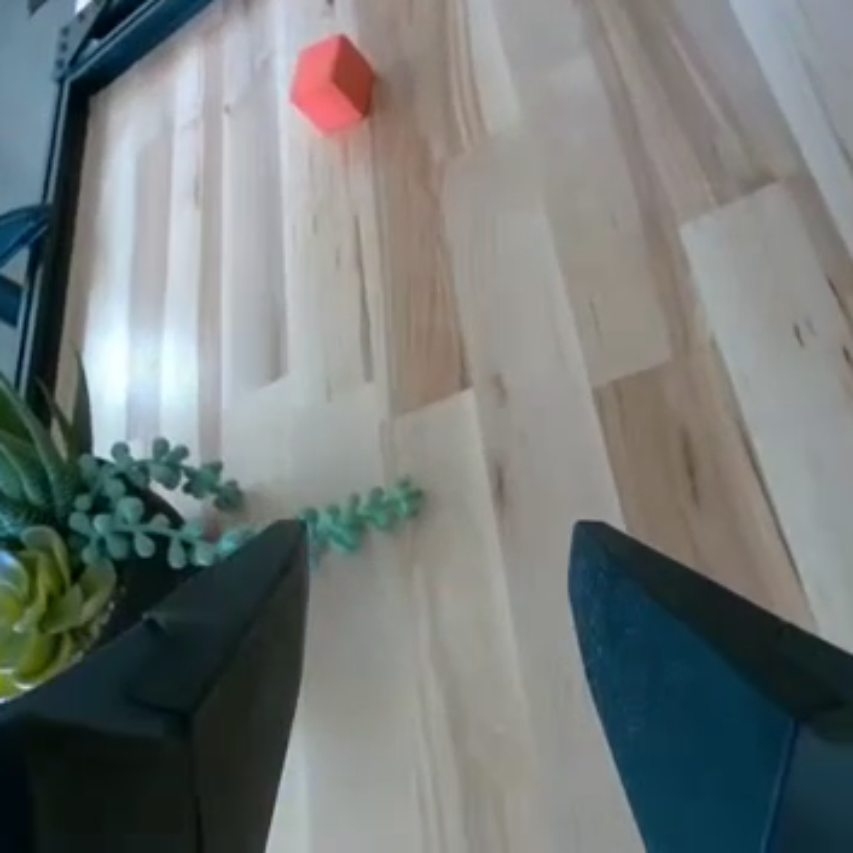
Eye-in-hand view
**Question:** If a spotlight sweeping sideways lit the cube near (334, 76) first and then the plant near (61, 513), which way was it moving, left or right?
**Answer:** left

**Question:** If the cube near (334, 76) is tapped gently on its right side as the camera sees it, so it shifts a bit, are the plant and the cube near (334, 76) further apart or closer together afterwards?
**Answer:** closer together

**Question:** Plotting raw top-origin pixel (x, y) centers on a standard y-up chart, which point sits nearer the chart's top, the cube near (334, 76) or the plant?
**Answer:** the plant

